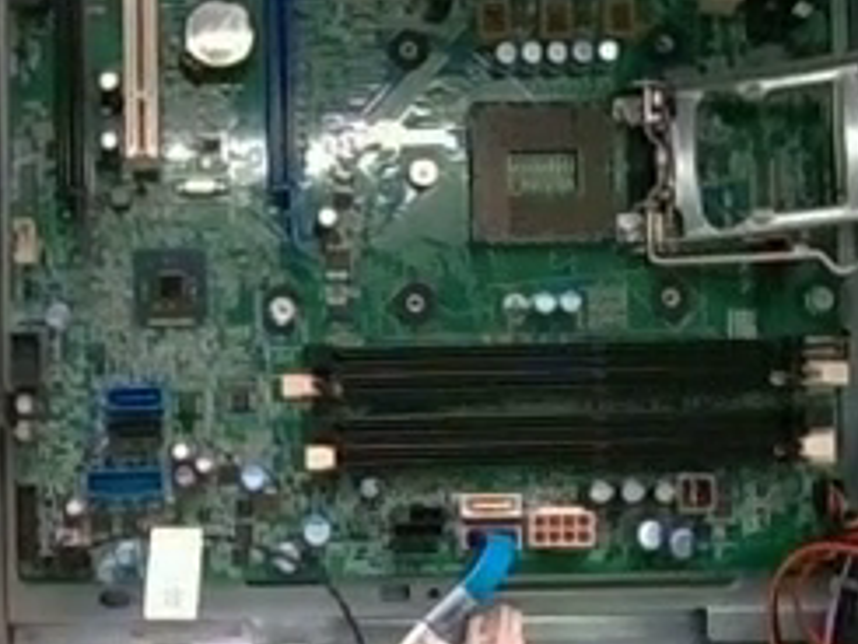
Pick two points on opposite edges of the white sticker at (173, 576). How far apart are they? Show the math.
Actual size ≈ 2.4 cm
Opposite edges: (173, 530), (173, 621)
Size in pixels = 621 - 530 = 91 px
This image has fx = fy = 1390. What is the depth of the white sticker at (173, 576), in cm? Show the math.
Depth = focal length × actual size / size in pixels = 1390 × 2.4 / 91 = 36.7 cm
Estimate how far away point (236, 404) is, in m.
0.404
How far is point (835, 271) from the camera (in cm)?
38.9
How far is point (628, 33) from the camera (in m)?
0.396
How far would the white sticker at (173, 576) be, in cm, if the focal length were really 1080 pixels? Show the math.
Depth = focal length × actual size / size in pixels = 1080 × 2.4 / 91 = 28.5 cm
